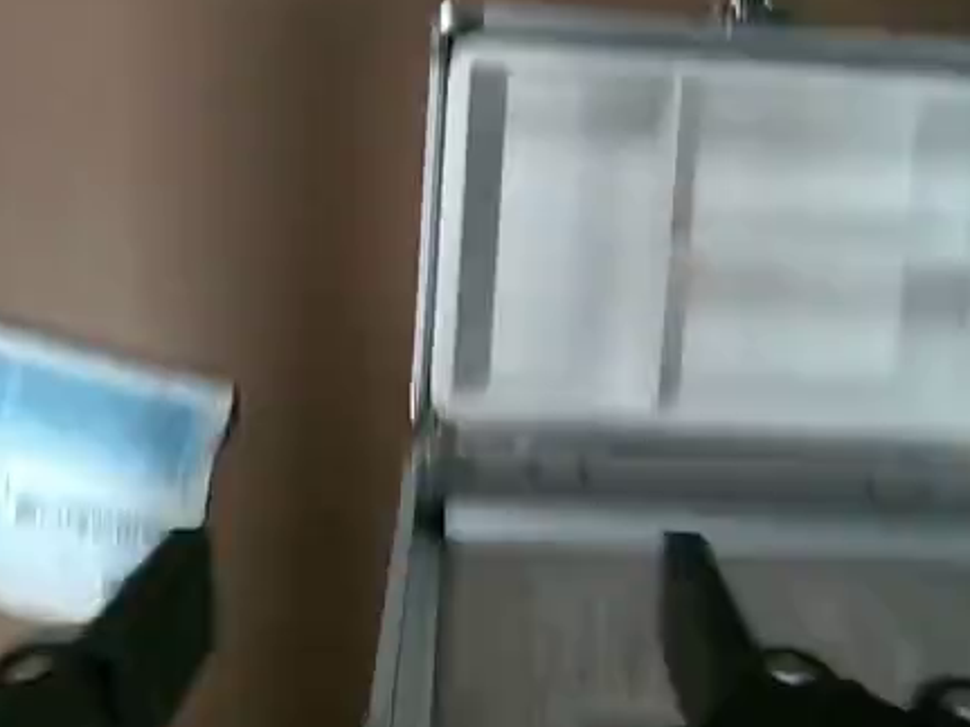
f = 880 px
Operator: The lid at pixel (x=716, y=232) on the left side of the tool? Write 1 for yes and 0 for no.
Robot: 0
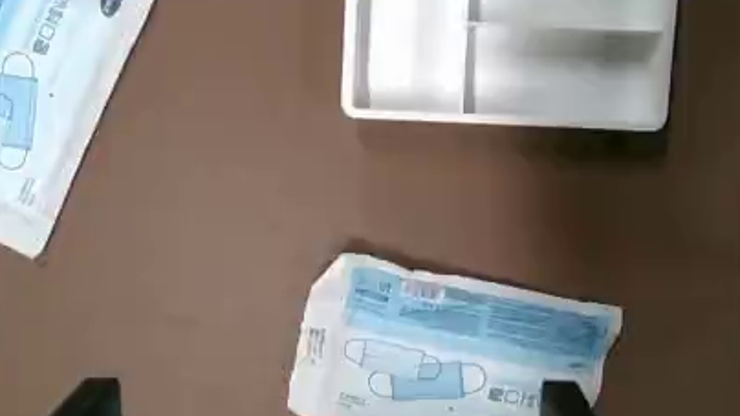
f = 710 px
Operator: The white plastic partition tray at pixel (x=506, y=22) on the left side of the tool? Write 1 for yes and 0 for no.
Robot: 0
